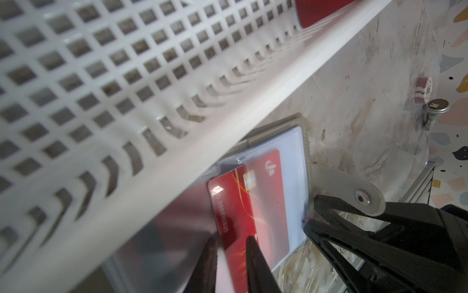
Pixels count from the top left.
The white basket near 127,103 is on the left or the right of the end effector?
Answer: left
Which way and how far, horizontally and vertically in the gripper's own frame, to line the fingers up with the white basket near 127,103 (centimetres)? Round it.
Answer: left: 4 cm, up: 7 cm
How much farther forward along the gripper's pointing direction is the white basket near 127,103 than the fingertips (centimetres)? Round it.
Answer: 1 cm
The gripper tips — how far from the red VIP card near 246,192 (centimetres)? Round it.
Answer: 3 cm
